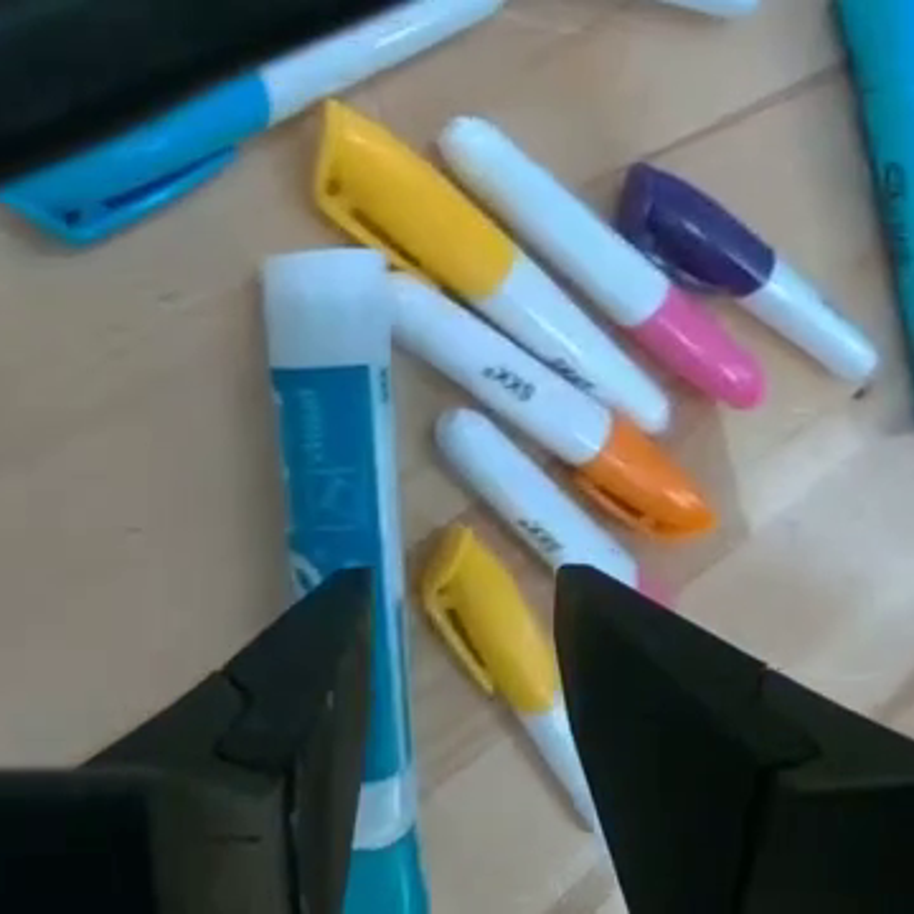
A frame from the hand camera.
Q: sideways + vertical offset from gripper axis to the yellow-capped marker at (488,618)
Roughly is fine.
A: 0.01 meters to the right, then 0.02 meters down
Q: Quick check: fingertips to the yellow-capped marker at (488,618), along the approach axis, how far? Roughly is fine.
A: about 0.03 meters
